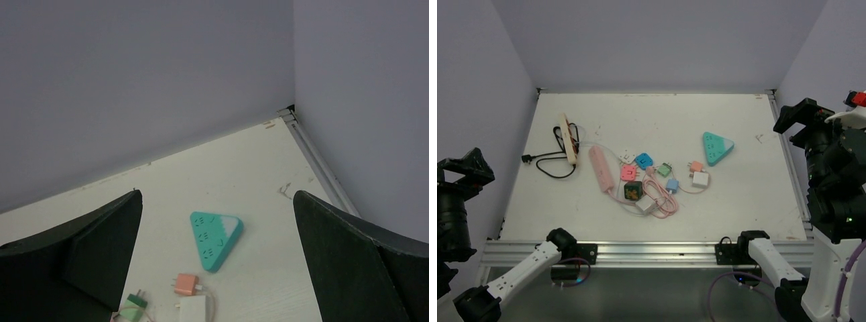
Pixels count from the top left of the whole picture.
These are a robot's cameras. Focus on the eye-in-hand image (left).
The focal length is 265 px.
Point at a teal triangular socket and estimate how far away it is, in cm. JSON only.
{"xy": [215, 240], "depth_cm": 60.0}
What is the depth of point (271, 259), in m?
0.583
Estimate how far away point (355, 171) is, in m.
0.594
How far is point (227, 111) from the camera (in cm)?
81.5
